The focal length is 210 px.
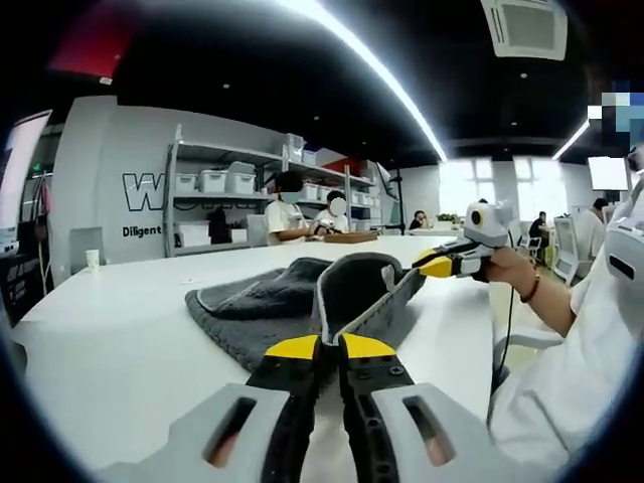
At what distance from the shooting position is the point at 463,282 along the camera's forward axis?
38.9 centimetres

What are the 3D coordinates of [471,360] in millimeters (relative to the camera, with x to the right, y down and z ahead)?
(140, 115, 144)

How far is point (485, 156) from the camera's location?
4215 millimetres

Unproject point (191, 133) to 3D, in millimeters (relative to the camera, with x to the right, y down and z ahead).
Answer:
(-1831, -1477, 2221)

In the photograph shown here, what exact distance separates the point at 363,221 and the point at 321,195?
1.68 metres

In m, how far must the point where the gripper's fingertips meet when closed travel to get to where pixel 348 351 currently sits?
0.04

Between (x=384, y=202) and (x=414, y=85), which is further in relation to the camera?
(x=384, y=202)

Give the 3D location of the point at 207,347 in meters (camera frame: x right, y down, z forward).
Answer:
(-0.131, 0.118, 0.189)

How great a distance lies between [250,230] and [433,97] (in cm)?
335.8

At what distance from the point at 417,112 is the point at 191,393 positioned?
3553mm

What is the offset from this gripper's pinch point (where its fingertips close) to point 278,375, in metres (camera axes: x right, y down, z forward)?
(-0.016, 0.001, -0.055)

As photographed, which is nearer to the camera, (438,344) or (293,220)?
(438,344)

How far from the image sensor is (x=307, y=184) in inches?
127.59

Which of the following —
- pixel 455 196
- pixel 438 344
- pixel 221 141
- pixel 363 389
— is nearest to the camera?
pixel 363 389

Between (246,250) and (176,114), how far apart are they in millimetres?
2500

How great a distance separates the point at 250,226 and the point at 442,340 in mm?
1972

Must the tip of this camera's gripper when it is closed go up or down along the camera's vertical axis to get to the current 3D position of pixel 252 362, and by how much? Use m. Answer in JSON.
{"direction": "down", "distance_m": 0.057}

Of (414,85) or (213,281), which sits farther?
(414,85)

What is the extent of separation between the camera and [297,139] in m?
2.97

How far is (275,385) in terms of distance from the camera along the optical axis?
6.2cm

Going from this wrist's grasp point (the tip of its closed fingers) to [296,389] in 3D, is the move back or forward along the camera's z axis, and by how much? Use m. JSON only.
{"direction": "back", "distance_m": 0.063}

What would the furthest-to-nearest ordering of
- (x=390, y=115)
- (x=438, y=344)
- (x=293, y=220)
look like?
1. (x=390, y=115)
2. (x=293, y=220)
3. (x=438, y=344)

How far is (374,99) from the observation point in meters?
2.69

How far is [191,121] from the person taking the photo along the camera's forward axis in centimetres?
217.7

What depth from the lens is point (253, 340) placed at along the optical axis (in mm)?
195

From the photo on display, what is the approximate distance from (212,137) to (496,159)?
6476 millimetres

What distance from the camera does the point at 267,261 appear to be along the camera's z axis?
786 mm
